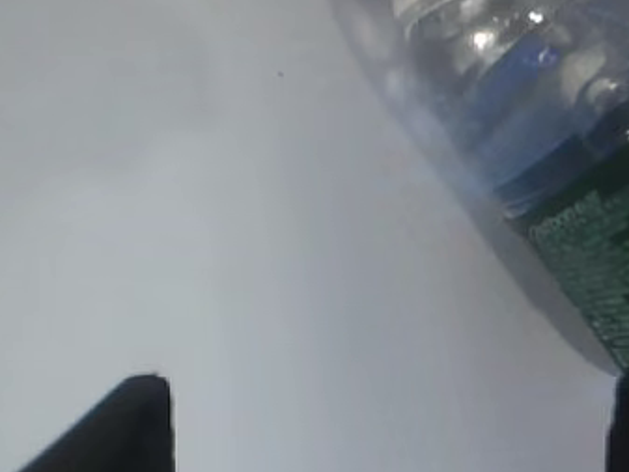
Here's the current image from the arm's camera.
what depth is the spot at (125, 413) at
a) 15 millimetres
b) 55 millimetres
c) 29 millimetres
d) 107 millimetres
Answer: d) 107 millimetres
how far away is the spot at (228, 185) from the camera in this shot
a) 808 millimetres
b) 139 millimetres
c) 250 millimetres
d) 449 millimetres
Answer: c) 250 millimetres
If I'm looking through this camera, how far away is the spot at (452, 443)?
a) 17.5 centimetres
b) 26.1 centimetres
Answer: b) 26.1 centimetres
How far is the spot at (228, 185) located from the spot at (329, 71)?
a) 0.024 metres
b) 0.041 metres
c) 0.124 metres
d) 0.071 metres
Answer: b) 0.041 metres
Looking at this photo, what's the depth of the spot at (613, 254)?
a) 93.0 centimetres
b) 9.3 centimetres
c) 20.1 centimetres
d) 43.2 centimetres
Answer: c) 20.1 centimetres
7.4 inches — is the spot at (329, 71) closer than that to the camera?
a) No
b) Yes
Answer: a) No
